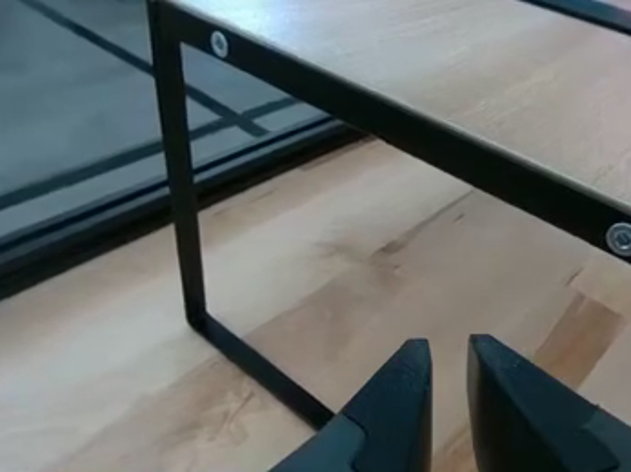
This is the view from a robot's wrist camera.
Can you tell how far point (517, 149) is from the camera in metres? Just the number. 0.129
Check: point (315, 387) nearer than 0.17 m to camera? (Y/N) N
What's the distance to point (175, 167) from the camera position in metres? Just the number. 0.235
what's the real distance point (315, 387) to point (595, 186)
(in metres) Just the number. 0.172
Please compute the straight-line distance between point (517, 149) and point (259, 456). (in metres) Just the number. 0.163
Along the viewing direction, how far away is point (595, 431) in metres? Just the number. 0.064
